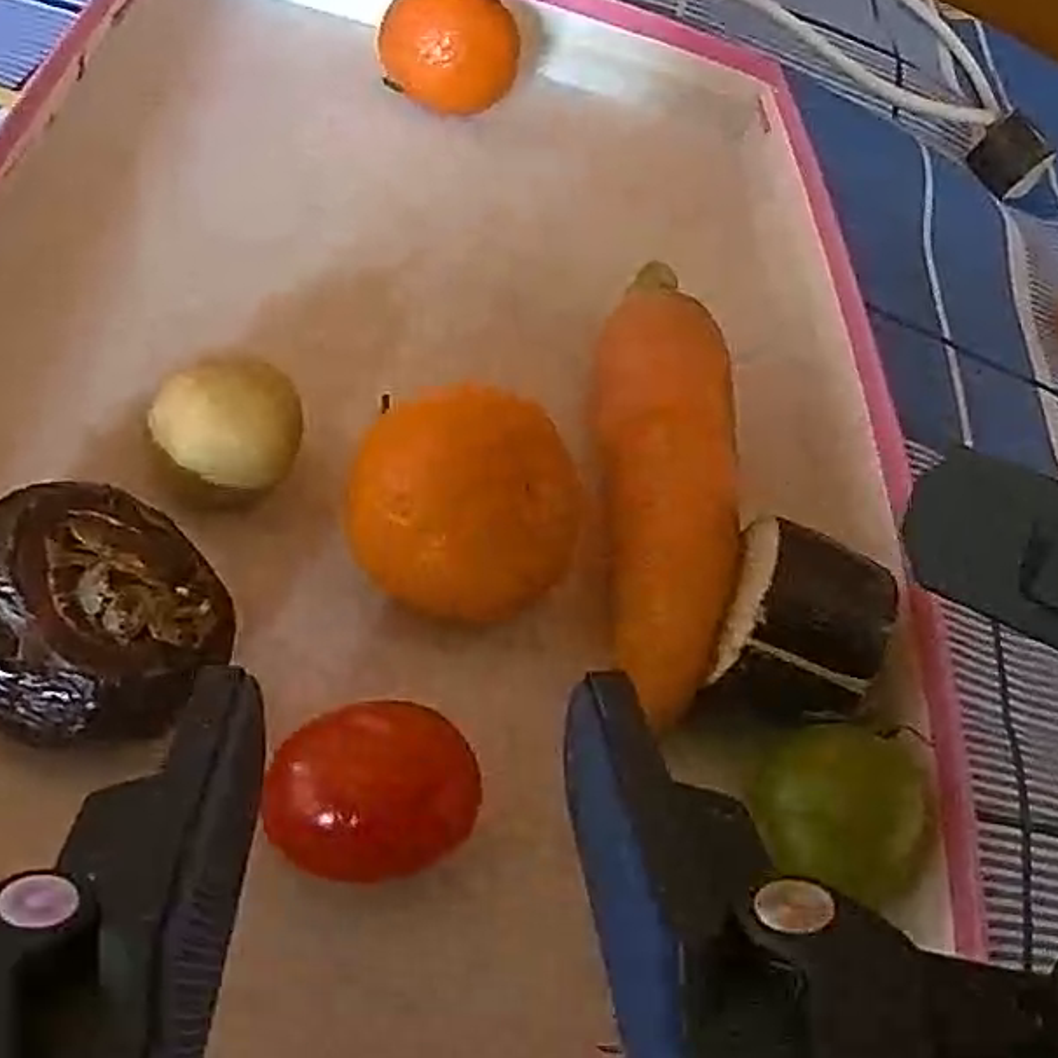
**Question:** Which direction, right or left, gets the carrot over to the pink-rimmed tray seen at [0, 175]?
**Answer:** left

**Question:** Direction check: does moving the pink-rimmed tray seen at [0, 175] to the red tomato seen at [369, 790] mean going left or right in the image?
**Answer:** right

**Question:** Does the green fruit seen at [837, 809] have to shift right or left so it's in the horizontal middle of the photo?
**Answer:** left

